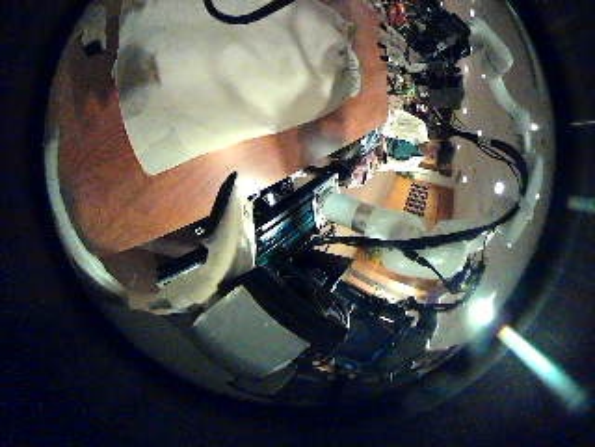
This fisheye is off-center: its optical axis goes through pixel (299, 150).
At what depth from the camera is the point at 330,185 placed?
452 millimetres

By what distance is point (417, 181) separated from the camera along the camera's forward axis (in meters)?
4.145

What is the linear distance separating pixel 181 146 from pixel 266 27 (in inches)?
6.86

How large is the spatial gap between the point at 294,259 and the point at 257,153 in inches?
15.82

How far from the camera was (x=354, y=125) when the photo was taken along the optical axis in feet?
1.343

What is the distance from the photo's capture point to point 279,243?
0.345 meters

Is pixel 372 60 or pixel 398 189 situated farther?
pixel 398 189

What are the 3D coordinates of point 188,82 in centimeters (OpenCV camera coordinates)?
(-11.3, -6.9, 11.0)

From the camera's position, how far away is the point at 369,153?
2.708 ft

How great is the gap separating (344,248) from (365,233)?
329.8 cm

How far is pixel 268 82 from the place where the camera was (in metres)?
0.170

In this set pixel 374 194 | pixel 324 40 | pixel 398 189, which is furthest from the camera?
pixel 398 189

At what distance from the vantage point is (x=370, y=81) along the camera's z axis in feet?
1.521

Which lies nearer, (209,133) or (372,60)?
(209,133)

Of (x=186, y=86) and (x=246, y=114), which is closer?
(x=186, y=86)

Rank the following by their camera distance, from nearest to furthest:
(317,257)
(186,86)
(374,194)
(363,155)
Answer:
(186,86), (317,257), (363,155), (374,194)

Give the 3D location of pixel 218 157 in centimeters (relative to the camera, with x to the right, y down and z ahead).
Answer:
(-10.7, 0.9, 16.9)

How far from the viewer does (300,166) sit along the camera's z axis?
27.7 centimetres

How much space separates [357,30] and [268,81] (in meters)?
0.448

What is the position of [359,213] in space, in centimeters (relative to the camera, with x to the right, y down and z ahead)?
(16.3, 17.0, 34.5)

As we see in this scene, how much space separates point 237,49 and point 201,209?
0.685ft

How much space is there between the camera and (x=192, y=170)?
0.483 ft

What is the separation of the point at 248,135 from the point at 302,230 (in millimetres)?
355
